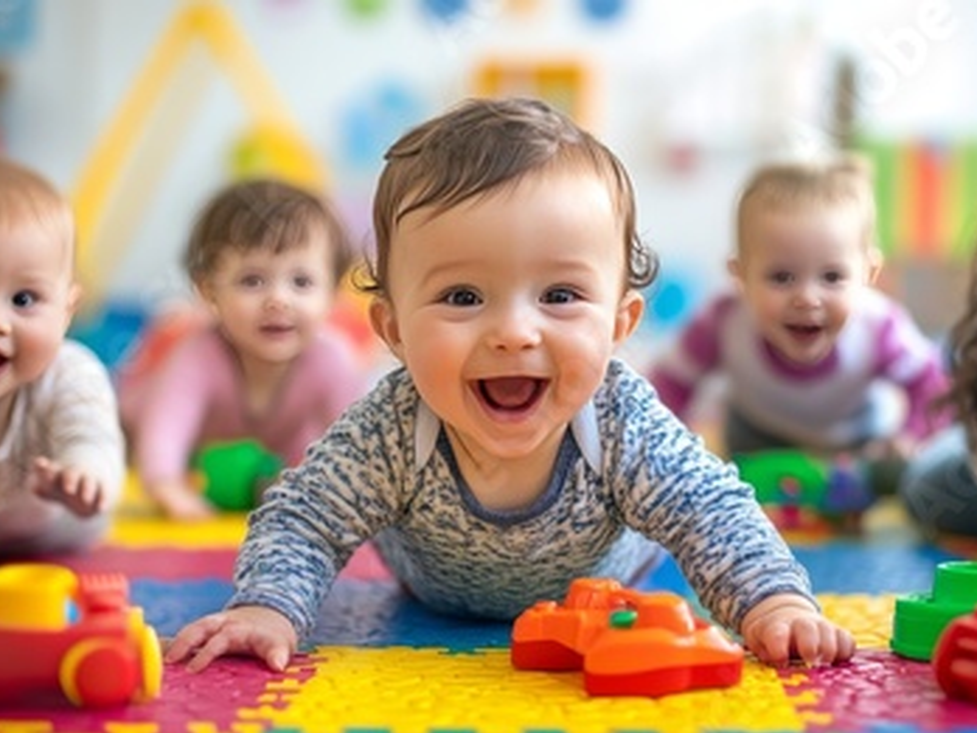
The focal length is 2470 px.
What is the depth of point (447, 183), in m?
1.434
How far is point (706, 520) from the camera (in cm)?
150.6
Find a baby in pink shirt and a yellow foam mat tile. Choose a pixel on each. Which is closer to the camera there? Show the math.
Baby in pink shirt: pixel (248, 344), depth ≈ 216.8 cm
Yellow foam mat tile: pixel (512, 697), depth ≈ 136.7 cm
Comparison: 136.7 < 216.8
Closer to the camera: yellow foam mat tile
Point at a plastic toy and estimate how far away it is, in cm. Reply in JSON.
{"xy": [12, 644], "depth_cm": 131.1}
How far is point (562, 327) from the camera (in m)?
1.437
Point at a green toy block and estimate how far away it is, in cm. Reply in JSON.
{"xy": [950, 602], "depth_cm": 145.4}
